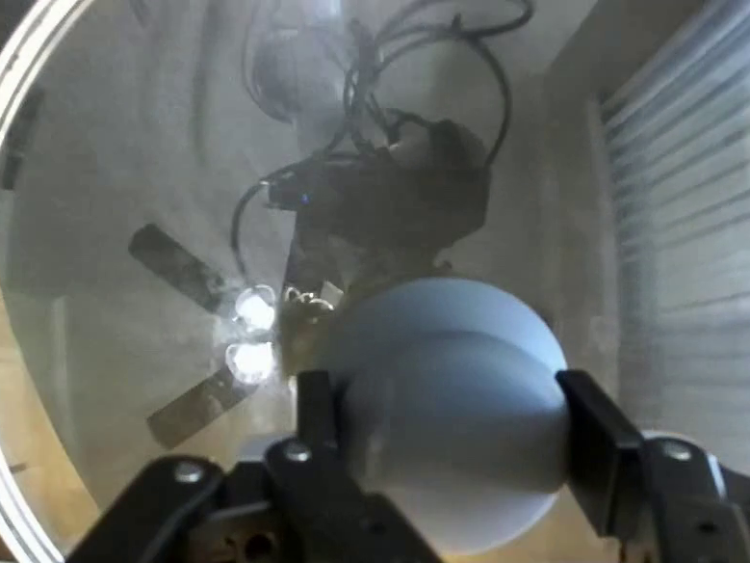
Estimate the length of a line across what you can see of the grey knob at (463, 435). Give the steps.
Physical size ≈ 5.9 cm
Opposite edges: (409, 281), (502, 545)
Size in pixels = sqrt((502 - 409)^2 + (545 - 281)^2) = 280 px
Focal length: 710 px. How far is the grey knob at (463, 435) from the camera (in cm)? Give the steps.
Distance from the camera = focal length * physical size / size in pixels = 710 * 5.9 / 280 = 15.0 cm
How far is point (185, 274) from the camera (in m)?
0.201
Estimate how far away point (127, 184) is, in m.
0.192
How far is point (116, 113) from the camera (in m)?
0.185
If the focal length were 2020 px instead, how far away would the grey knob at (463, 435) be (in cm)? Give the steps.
Distance from the camera = focal length * physical size / size in pixels = 2020 * 5.9 / 280 = 42.6 cm
